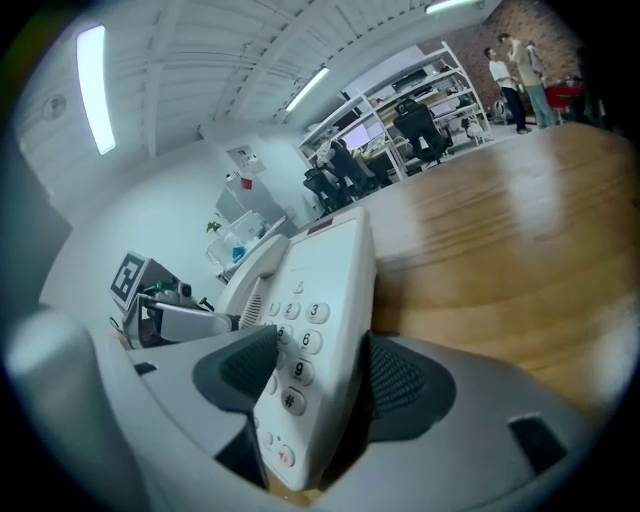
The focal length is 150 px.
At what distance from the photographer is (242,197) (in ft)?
5.385

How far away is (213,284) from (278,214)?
129.2cm

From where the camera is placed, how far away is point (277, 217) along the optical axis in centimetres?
196.1

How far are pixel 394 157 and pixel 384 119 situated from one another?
30.32 inches

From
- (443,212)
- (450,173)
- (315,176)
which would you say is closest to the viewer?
(443,212)

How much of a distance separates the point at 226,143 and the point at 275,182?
108.9cm

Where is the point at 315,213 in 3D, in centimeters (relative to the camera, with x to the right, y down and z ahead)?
(-11.0, -82.9, 316.9)

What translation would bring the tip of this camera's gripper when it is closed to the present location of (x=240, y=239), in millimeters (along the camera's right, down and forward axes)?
(-668, -158, 1067)

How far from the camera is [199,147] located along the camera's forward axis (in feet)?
5.769

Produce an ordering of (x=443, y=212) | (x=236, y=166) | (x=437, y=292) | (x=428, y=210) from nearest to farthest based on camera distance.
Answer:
(x=437, y=292) < (x=443, y=212) < (x=428, y=210) < (x=236, y=166)

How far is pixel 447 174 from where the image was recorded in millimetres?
220

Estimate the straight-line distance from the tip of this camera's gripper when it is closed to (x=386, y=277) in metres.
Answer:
0.091

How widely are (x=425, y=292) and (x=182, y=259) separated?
2.298 metres

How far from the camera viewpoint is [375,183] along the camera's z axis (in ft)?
7.081

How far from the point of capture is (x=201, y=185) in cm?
177.3

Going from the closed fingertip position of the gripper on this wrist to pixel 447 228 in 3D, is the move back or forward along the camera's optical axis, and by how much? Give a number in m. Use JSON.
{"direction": "forward", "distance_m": 0.030}

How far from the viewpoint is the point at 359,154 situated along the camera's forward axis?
6.078ft

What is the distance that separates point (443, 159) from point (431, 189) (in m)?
2.627

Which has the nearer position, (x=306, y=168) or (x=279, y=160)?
(x=279, y=160)

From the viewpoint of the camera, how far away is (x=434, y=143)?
1324mm

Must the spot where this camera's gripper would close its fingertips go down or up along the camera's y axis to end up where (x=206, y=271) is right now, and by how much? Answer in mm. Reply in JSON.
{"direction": "down", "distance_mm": 206}

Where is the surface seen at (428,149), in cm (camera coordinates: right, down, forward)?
(135.6, -128.8, 142.3)

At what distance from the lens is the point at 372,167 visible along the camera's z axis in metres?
1.906

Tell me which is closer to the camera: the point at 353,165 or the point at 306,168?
the point at 353,165

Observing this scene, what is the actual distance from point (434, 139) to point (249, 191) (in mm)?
2393

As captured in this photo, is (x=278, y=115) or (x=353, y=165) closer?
(x=353, y=165)

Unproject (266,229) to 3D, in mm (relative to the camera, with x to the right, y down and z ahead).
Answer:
(-486, -201, 1294)
